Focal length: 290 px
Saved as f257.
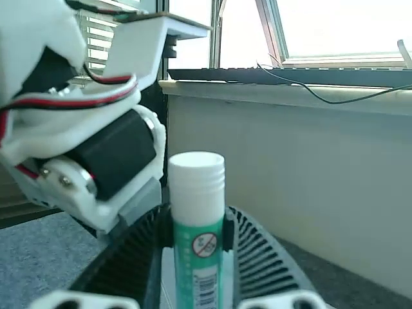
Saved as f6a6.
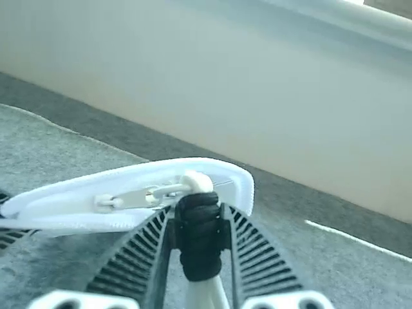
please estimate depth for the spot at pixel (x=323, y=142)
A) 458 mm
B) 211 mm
A) 458 mm
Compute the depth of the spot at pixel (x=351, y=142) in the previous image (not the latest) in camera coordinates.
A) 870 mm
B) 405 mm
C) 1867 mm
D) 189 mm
B) 405 mm
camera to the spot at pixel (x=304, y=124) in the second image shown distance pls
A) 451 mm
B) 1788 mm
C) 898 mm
A) 451 mm
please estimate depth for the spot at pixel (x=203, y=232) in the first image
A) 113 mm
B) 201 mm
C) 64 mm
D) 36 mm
A) 113 mm
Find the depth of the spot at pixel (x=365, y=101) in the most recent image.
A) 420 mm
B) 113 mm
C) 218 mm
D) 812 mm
A) 420 mm
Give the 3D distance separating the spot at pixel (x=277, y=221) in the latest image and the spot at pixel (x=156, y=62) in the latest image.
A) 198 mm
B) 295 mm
B) 295 mm
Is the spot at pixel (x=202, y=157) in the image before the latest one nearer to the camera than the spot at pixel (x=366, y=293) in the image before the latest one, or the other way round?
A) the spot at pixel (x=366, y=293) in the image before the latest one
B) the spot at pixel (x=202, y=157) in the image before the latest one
B) the spot at pixel (x=202, y=157) in the image before the latest one
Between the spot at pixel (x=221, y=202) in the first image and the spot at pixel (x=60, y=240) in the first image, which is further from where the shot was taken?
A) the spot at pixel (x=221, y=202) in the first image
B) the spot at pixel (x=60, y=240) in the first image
B) the spot at pixel (x=60, y=240) in the first image
